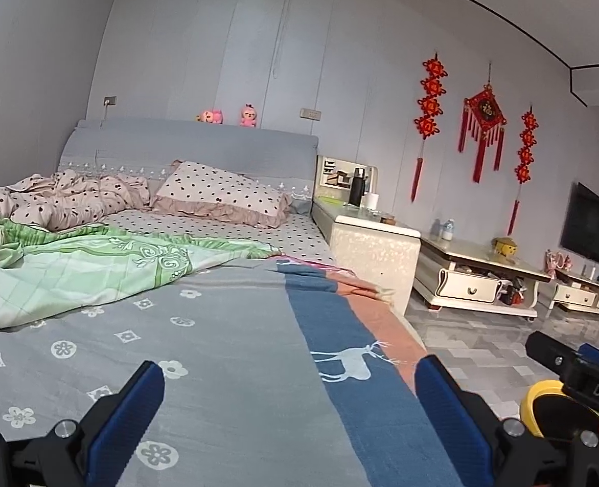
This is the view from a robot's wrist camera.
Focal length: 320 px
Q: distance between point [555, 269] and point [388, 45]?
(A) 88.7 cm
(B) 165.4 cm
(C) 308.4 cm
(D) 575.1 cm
(C)
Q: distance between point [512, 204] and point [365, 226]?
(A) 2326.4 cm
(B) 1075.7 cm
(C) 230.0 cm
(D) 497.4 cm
(C)
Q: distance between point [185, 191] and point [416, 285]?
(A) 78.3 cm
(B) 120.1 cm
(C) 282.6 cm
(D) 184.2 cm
(D)
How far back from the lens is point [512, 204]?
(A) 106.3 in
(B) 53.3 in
(A)
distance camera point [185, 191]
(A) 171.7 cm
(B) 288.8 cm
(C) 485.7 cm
(A)
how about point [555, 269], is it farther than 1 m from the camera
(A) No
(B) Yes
(B)
